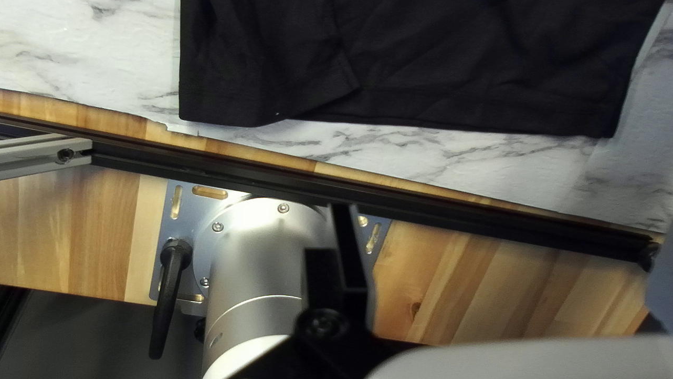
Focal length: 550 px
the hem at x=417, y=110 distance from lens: 42.2 centimetres
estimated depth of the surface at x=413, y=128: 43.4 centimetres
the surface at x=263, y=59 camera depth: 38.3 centimetres
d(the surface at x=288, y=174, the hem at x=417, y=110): 10.8 centimetres
